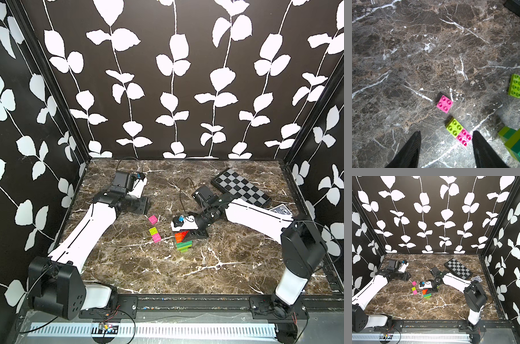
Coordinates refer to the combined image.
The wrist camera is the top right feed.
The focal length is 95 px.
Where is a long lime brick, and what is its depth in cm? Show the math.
Location: (515, 85)
Edge pixels: (513, 96), (518, 74)
Span in the image = sqrt((518 - 513)^2 + (96 - 74)^2) = 23 px
Actual span: about 6.3 cm
Distance = focal length * actual span / span in the image = 95 * 6.3 / 23 = 26.0 cm
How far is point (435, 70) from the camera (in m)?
0.264
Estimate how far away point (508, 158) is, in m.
0.256
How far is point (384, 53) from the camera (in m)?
0.253
